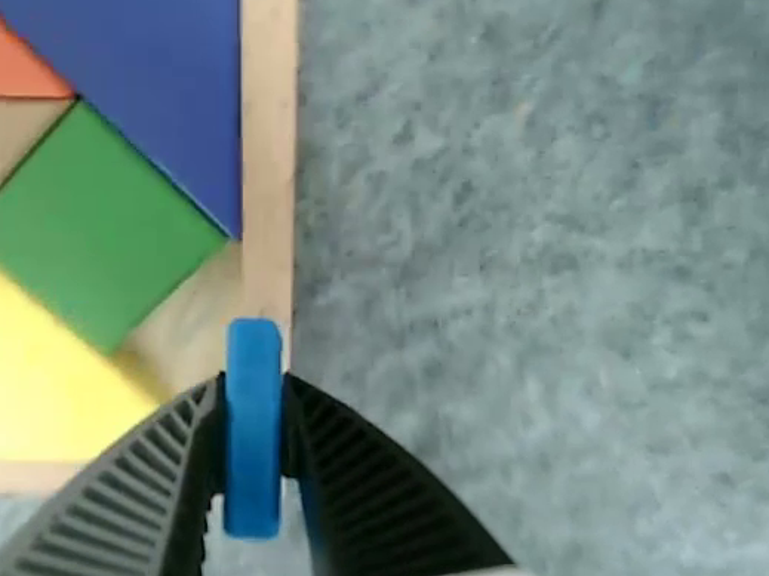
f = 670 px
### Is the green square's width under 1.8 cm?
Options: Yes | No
No

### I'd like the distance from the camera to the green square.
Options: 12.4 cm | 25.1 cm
12.4 cm

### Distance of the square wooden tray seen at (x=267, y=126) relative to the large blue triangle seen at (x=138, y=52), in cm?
2.4 cm

